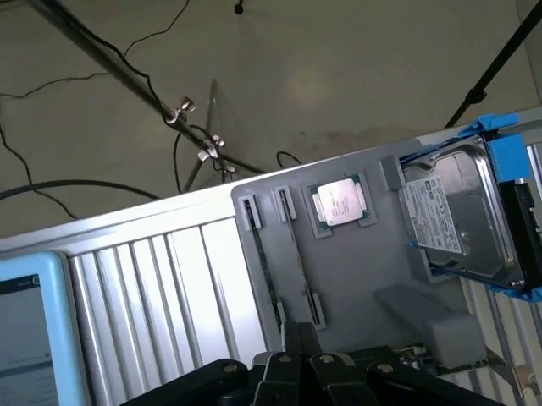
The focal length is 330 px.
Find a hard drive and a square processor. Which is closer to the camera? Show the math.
Hard drive: at (450, 200), depth ≈ 24.4 cm
Square processor: at (340, 200), depth ≈ 33.5 cm
Compare the depths: 24.4 < 33.5
Closer to the camera: hard drive
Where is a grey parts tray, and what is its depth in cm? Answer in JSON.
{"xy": [313, 272], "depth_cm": 34.6}
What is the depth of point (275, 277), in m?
0.347
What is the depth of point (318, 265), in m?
0.346
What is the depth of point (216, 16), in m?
1.258
